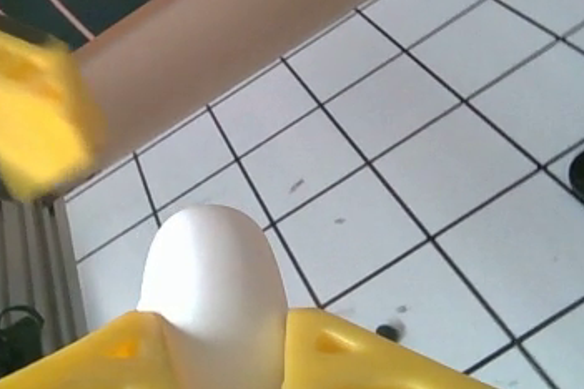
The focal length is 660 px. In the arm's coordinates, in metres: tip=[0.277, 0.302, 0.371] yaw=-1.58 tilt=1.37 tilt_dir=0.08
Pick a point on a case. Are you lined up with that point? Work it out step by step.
Case: pixel (212, 305)
Where the gripper would land if it went straight down: (228, 352)
Offset right in the picture ≈ 0.002 m
Offset up in the picture ≈ 0.001 m
Picture right, in the arm's axes = (cos(yaw), sin(yaw)) = (cos(-1.58), sin(-1.58)) = (-0.009, -1.000)
Picture up, in the arm's axes = (-sin(yaw), cos(yaw)) = (1.000, -0.009)
Move = offset right × picture right + offset up × picture up = 0.002 × (-0.009, -1.000) + 0.001 × (1.000, -0.009) = (0.001, -0.002) m
Target = tip + move = (0.277, 0.302) + (0.001, -0.002) = (0.278, 0.300) m
Distance to move = √(0.001² + (-0.002)²) = 0.002 m
Lined up (within 0.02 m)? 0.002 < 0.02, so yes
